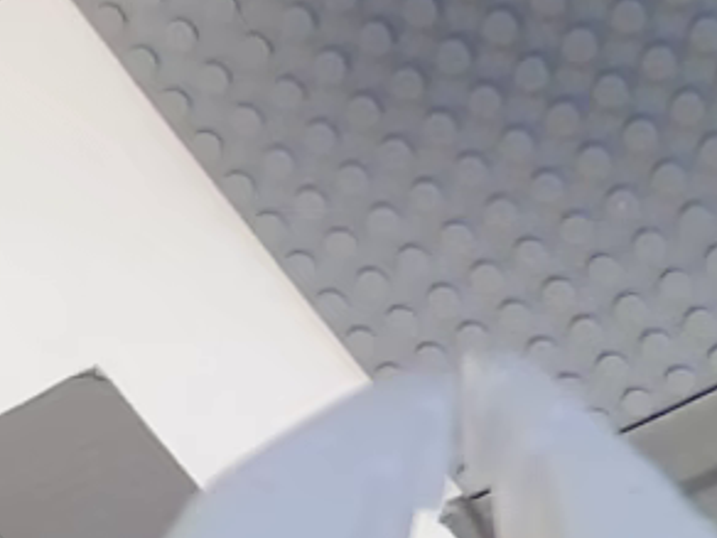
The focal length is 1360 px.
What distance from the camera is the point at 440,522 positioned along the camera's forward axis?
0.234m

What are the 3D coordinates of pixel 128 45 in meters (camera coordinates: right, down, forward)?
(-0.034, -0.033, 0.198)

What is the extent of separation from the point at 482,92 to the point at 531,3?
0.050ft

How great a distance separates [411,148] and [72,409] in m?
0.085

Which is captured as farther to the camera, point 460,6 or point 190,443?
point 190,443

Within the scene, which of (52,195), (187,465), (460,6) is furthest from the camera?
(187,465)

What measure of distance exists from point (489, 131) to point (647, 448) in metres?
0.062

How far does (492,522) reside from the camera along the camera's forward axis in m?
0.231

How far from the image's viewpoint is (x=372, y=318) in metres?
0.214

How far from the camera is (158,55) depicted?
0.198m

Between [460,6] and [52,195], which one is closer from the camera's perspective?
[460,6]

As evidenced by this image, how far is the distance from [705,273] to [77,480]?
0.123 m

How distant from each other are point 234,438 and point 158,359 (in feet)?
0.064

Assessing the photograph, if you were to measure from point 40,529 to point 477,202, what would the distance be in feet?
0.386

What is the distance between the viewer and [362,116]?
7.71 inches

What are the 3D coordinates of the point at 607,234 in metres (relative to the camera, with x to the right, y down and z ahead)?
(0.037, -0.005, 0.199)

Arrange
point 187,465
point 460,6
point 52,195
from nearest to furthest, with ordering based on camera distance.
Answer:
1. point 460,6
2. point 52,195
3. point 187,465

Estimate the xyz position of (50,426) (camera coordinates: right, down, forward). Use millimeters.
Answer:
(-57, 30, 242)

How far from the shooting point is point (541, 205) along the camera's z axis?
198 millimetres

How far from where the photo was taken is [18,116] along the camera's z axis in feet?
0.688

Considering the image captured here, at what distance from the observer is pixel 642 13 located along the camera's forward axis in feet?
0.586

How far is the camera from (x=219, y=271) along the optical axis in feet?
0.712
